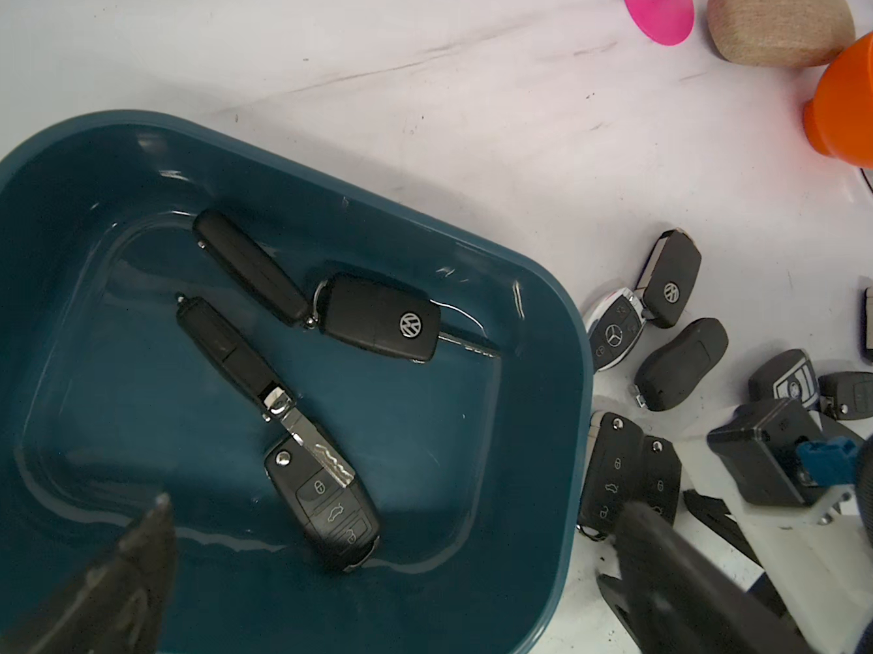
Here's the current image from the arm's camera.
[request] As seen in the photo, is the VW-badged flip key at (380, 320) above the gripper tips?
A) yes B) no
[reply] A) yes
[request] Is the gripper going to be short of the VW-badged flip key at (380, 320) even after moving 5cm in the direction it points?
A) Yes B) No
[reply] A) Yes
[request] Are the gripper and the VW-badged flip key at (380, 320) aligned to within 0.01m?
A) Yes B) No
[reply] B) No
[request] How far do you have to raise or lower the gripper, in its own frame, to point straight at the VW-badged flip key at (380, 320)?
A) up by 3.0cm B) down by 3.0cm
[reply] B) down by 3.0cm
